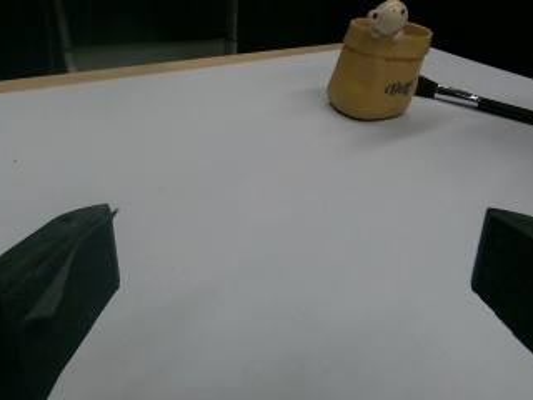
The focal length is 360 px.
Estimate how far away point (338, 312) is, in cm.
16.9
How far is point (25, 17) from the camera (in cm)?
133.6
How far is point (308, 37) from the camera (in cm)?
173.9
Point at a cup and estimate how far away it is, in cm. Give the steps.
Location: (377, 70)
Edge pixels: (342, 47), (418, 73)
Apparent size = √((418 − 342)² + (73 − 47)²) = 80 px
Real size ≈ 7.3 cm
Distance = focal length × real size ÷ apparent size = 360 × 7.3 ÷ 80 = 32.9 cm
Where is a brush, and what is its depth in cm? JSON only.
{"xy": [488, 104], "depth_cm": 38.2}
